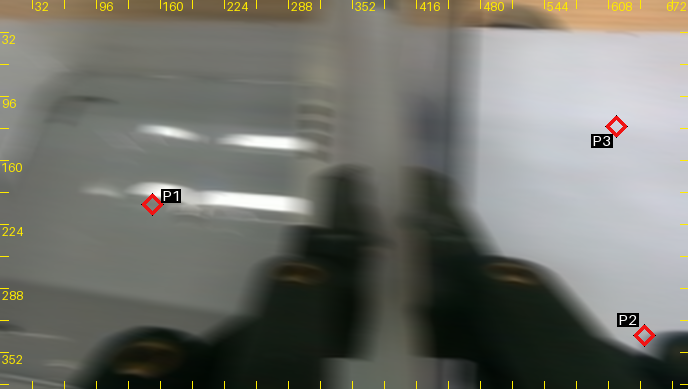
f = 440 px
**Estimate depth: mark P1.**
220 mm or so.

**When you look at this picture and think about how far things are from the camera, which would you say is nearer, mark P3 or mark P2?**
Mark P2 sits closer.

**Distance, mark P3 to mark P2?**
About 97 mm, straight-line.

